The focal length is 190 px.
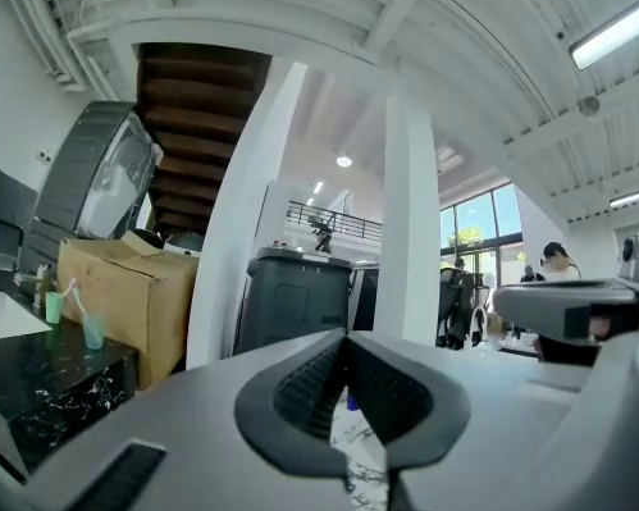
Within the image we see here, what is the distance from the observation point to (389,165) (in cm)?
103.0

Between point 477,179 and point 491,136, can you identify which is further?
point 477,179

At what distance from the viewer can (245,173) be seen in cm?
84.8

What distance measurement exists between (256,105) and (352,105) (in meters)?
4.188

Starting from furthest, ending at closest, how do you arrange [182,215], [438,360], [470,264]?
[470,264] > [182,215] > [438,360]

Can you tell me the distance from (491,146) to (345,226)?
5.095 m

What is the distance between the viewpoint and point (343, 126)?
451.9cm

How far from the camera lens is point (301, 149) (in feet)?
17.461

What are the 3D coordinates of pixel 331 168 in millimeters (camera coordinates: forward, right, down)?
(5862, 344, -2824)

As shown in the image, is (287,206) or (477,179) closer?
(287,206)

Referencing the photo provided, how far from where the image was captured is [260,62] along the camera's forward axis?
1.077 m

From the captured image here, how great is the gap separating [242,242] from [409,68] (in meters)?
1.811

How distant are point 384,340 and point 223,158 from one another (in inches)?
82.72

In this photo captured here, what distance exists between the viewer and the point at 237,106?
1352 millimetres

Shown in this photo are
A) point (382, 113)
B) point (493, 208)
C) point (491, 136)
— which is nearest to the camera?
point (491, 136)

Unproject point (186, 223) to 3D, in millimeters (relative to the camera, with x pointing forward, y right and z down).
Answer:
(2251, -1731, -380)

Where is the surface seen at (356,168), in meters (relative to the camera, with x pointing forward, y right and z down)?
(6.095, 1.244, -2.978)

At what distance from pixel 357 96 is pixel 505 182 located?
4876mm

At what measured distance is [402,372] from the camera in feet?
0.216

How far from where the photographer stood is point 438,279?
2.658 ft

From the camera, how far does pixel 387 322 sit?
855 mm

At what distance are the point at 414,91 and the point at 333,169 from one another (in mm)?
5212

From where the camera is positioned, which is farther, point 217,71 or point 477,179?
point 477,179
